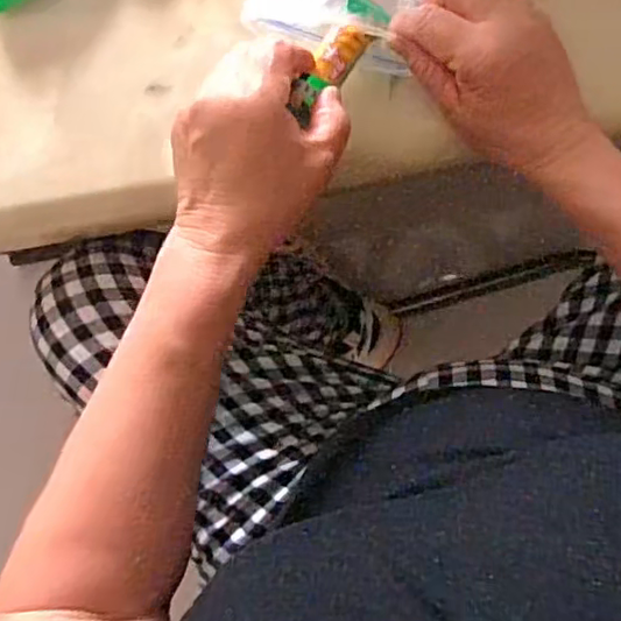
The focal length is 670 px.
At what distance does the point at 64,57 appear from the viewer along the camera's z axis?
0.418 meters

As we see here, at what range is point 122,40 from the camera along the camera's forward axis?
408 mm

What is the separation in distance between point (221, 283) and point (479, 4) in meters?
0.192

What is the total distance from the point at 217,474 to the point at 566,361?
0.248 m

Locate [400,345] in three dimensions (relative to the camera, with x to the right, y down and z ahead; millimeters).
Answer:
(114, 38, 839)

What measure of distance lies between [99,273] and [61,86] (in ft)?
0.408

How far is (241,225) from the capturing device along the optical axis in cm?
32.6

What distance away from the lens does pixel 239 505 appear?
0.482m

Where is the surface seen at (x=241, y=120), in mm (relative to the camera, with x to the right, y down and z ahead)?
(-32, -90, 309)

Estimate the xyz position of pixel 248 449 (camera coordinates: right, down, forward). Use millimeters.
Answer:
(-38, 88, 481)

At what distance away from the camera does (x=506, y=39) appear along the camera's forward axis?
0.316m

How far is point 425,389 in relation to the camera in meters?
0.445

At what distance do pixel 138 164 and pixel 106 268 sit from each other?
0.277 feet

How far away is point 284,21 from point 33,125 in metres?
0.173

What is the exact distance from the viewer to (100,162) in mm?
428

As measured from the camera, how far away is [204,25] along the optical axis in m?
0.403

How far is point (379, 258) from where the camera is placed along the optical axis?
0.821 meters
